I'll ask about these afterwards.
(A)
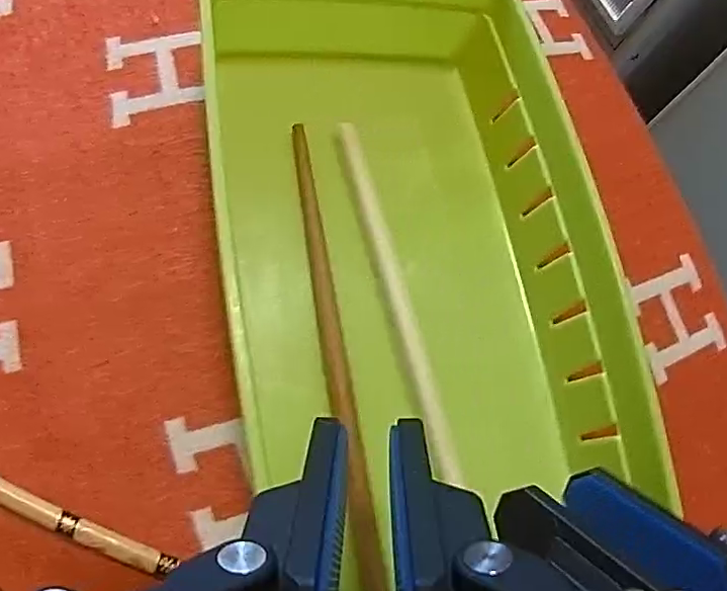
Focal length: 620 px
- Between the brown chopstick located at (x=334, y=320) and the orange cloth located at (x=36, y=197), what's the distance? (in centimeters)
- approx. 11.1 cm
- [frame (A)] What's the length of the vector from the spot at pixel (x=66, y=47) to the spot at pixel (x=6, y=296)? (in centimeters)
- approx. 10.3 cm
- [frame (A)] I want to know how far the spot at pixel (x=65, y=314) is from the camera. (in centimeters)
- approx. 18.3 cm
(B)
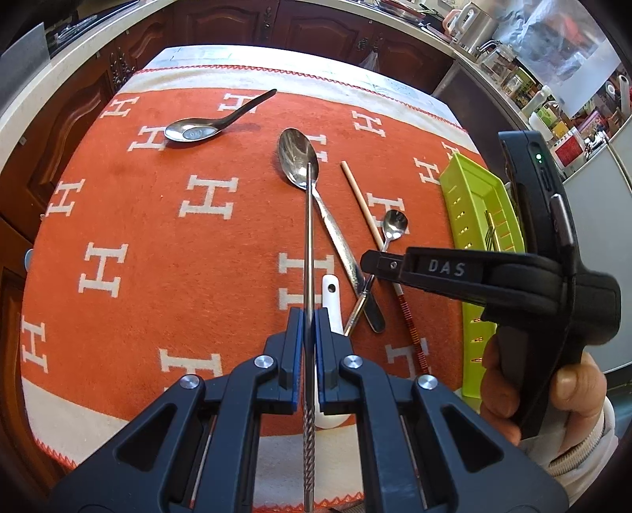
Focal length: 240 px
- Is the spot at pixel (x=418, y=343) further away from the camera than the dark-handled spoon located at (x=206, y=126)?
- no
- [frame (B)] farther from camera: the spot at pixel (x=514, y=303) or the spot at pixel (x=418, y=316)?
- the spot at pixel (x=418, y=316)
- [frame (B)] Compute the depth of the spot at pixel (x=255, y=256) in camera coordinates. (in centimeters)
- approx. 18.7 cm
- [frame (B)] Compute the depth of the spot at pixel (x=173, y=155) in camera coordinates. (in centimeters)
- approx. 20.3 cm
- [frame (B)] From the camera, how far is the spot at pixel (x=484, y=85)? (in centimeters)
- approx. 55.5 cm
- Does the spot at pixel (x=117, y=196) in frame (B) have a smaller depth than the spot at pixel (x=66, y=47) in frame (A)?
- yes
